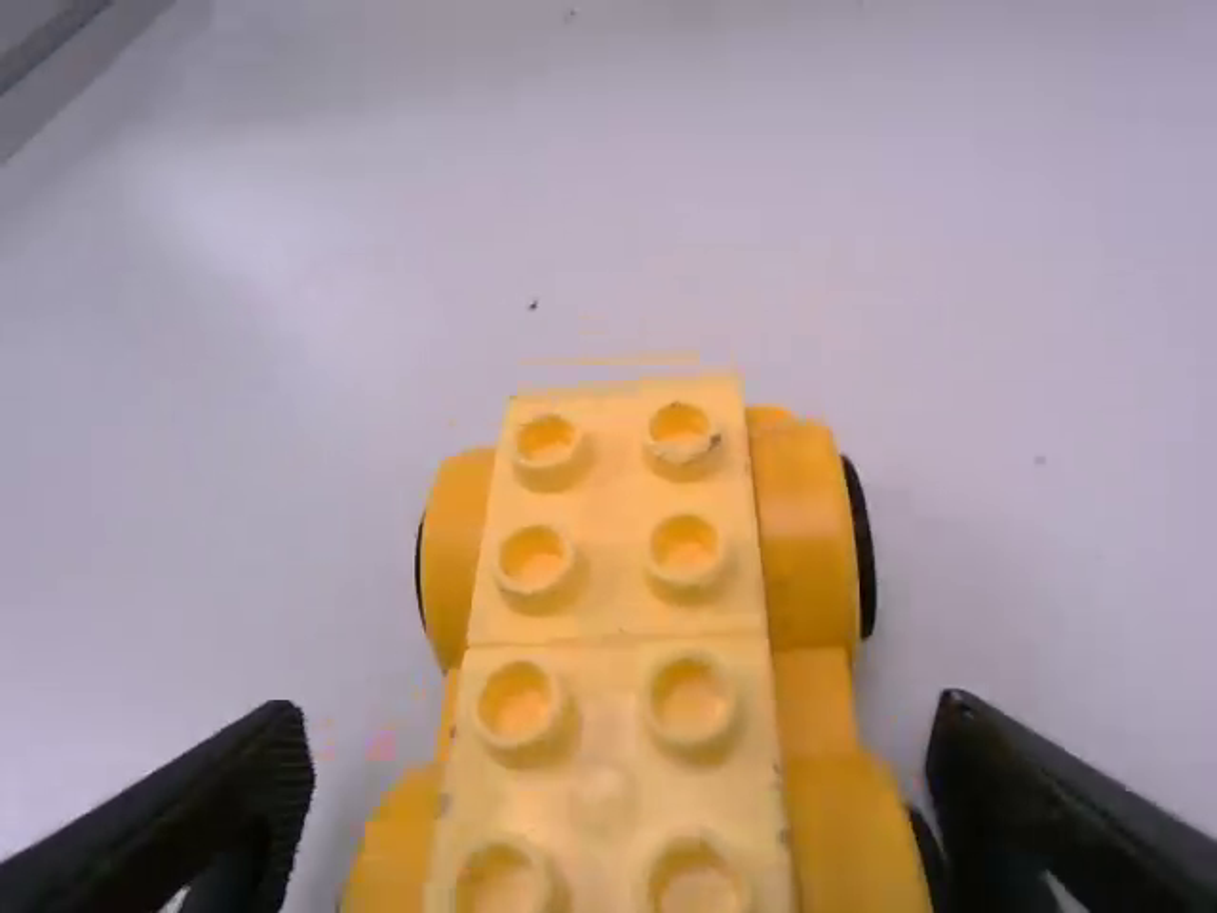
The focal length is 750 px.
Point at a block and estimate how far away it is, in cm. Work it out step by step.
Position in the image: (615, 771)
Endpoints: (445, 774), (780, 774)
Size in pixels = 780 - 445 = 335 px
Physical size ≈ 2.9 cm
Distance = focal length * physical size / size in pixels = 750 * 2.9 / 335 = 6.5 cm
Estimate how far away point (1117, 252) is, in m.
0.146
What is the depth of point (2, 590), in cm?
14.6
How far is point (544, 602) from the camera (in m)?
0.074
